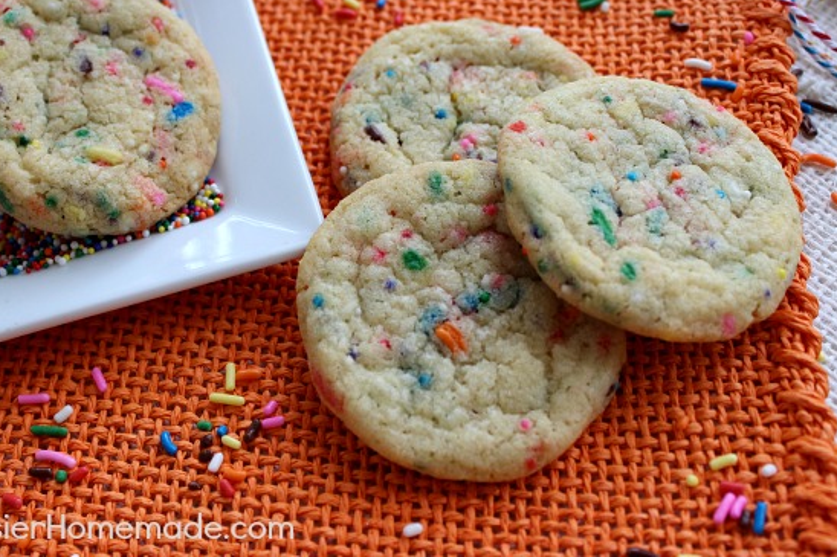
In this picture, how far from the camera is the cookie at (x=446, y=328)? 288mm
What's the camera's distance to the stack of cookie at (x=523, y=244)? 283mm
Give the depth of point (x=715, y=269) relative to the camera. 285mm
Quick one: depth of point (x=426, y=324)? 290mm
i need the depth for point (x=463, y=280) 294mm
